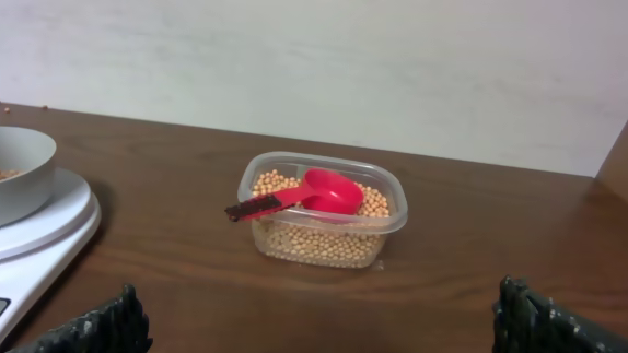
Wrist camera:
Input: The red scoop — how far ahead of the fingertips along the approach axis, in inches? Just the number.
Output: 9.9
Input: How much further along its pointing direction must the tool tip go to reach the level of the bowl at pixel x=3, y=148, in inches? Just the number.
Output: 9.6
Input: For alignment with the red scoop, is a left correction of the hand required?
Output: No.
Input: How far should the end effector advance along its axis to be level with the scale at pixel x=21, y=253, in inches? Just the number.
Output: 6.3
Input: Does reaching the scale mean moving the hand left or right?
Output: left
Input: For alignment with the bowl at pixel x=3, y=148, what lateral step should the arm take, in inches?
Output: 11.4 left
